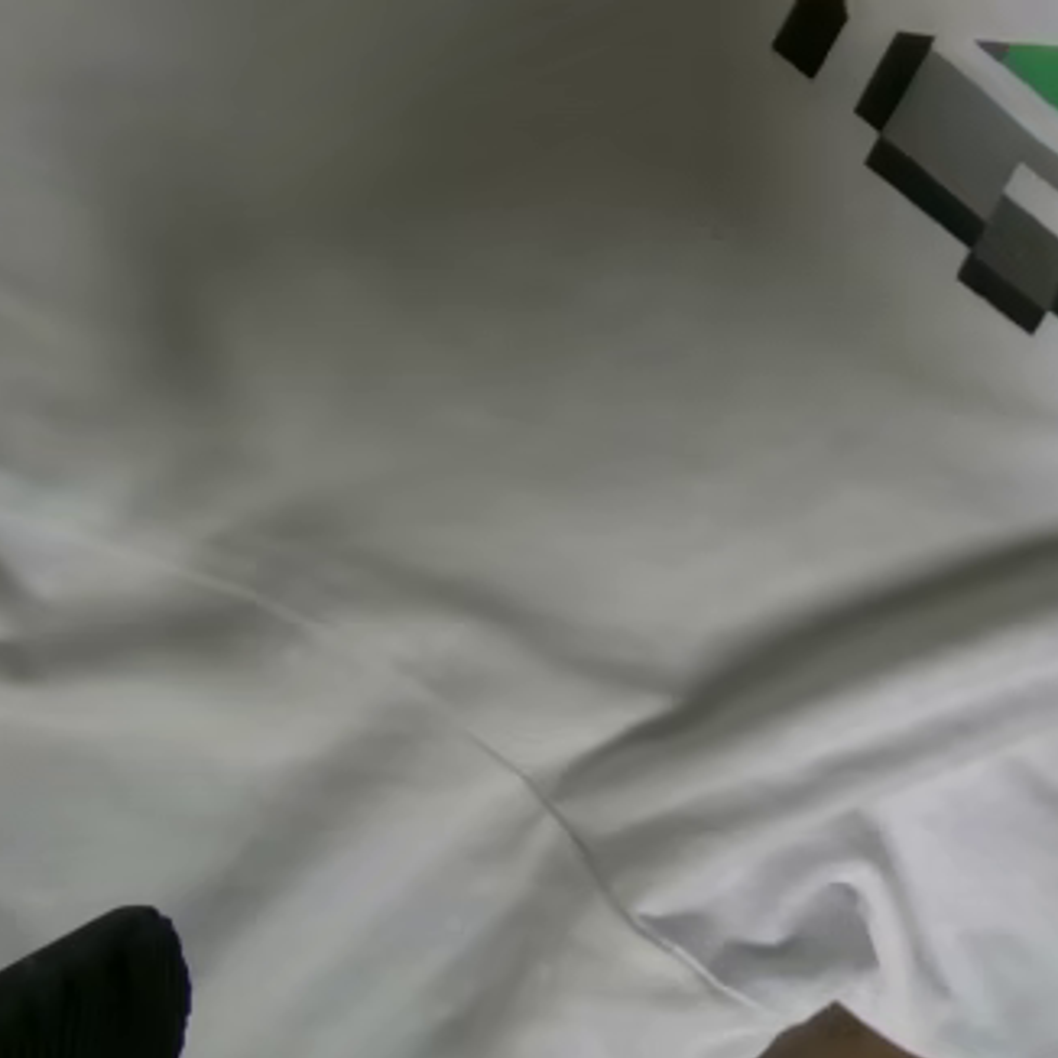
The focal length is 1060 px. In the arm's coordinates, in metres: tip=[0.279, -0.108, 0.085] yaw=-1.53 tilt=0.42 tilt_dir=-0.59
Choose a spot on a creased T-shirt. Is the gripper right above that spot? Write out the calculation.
Creased T-shirt: pixel (666, 514)
Going straight down, the gripper lands at: (537, 710)
Error right in the picture: about 0.022 m
Error up in the picture: about 0.035 m
Picture right, in the arm's axes = (cos(yaw), sin(yaw)) = (cos(-1.53), sin(-1.53)) = (0.041, -0.999)
Picture up, in the arm's axes = (-sin(yaw), cos(yaw)) = (0.999, 0.041)
Move = error right * picture right + error up * picture up = 0.022 * (0.041, -0.999) + 0.035 * (0.999, 0.041) = (0.036, -0.021) m
New position = tip + move = (0.279, -0.108) + (0.036, -0.021) = (0.315, -0.129) m
Length of the move = sqrt(0.036^2 + (-0.021)^2) = 0.042 m
Lined up (within 0.02 m)? 0.042 >= 0.02, so no
